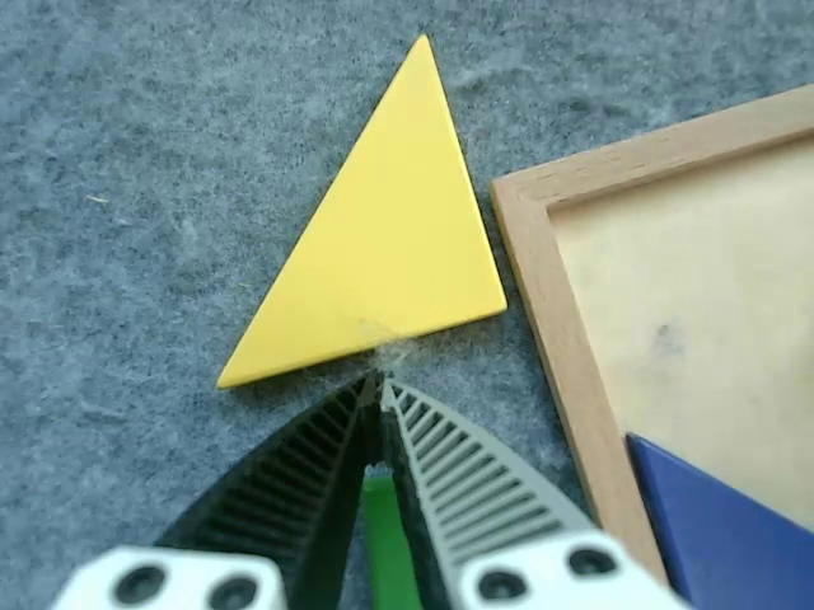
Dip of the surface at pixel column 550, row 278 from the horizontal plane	19°
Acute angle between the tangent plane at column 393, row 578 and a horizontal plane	8°
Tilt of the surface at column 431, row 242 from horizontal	0°
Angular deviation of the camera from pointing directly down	6°
